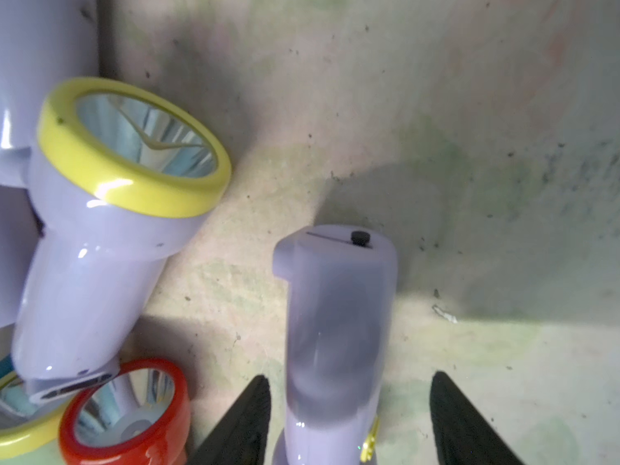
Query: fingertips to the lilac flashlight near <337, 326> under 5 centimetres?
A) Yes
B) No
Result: A) Yes
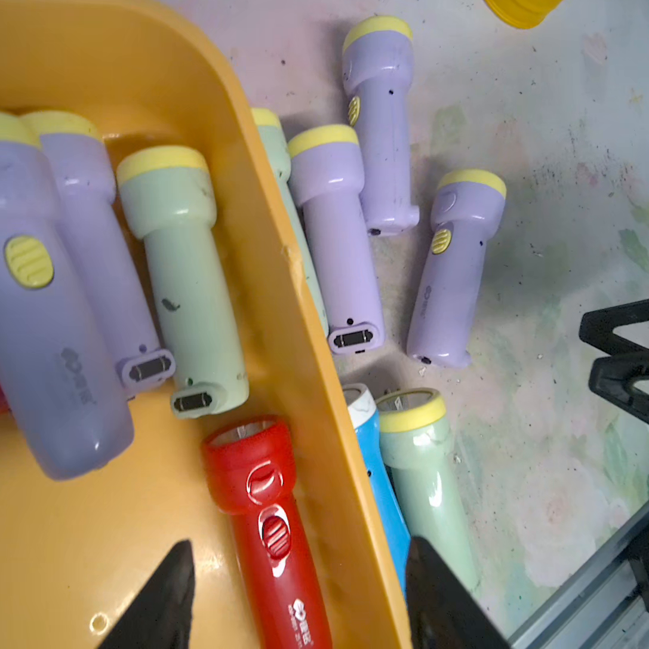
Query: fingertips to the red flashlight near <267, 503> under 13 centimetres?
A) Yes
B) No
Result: A) Yes
